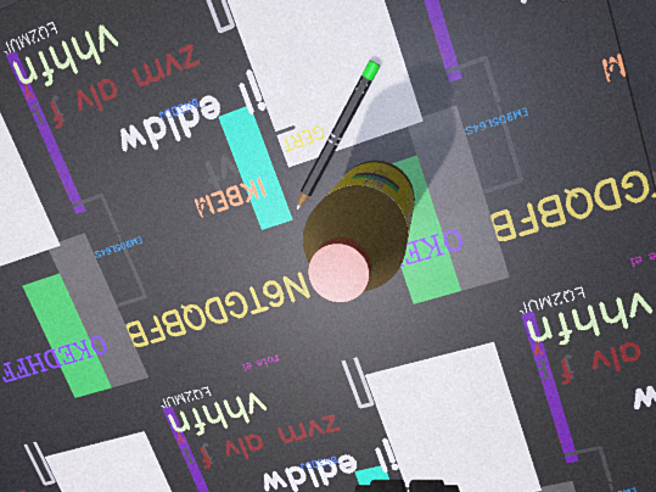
(1) For the spot at column 376, row 311 and the bottle at column 359, row 231, whose distance to the camera is larger?
Solution: The spot at column 376, row 311
(2) camera to the spot at column 240, row 52 distance pls
Measure in cm.
Solution: 46.7 centimetres
(3) Estimate the distance from the camera to the pencil at column 338, row 130. Measure in cm.
Solution: 46.1 centimetres
